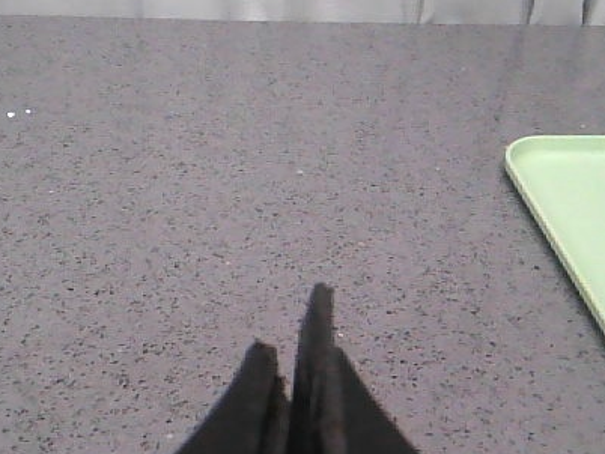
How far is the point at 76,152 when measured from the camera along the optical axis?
0.490 metres

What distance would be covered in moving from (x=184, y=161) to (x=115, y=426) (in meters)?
0.216

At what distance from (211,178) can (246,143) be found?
50 mm

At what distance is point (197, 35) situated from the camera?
661mm

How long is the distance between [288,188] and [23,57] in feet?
0.901

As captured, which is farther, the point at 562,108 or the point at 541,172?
the point at 562,108

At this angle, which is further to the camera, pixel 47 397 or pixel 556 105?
pixel 556 105

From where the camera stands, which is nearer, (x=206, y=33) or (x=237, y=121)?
(x=237, y=121)

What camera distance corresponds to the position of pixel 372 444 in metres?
0.087

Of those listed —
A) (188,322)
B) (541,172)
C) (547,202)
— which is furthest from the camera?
(541,172)

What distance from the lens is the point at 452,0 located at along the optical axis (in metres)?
0.707

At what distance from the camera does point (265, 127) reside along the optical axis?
536 millimetres

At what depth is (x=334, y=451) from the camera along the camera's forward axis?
0.278ft

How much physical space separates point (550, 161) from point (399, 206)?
0.419 feet

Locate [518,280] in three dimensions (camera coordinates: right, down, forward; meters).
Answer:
(0.120, 0.030, 0.410)

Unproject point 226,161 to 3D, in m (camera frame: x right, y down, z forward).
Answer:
(-0.051, -0.044, 0.493)

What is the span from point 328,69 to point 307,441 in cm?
54.7

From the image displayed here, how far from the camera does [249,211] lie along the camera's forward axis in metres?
0.448

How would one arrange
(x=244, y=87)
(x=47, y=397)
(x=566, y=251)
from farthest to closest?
(x=244, y=87) → (x=566, y=251) → (x=47, y=397)

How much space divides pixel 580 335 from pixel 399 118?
0.785ft

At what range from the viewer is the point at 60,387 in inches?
13.09

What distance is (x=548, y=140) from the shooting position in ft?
1.716

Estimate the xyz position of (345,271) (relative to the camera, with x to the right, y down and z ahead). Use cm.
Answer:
(2.4, 2.5, 40.7)
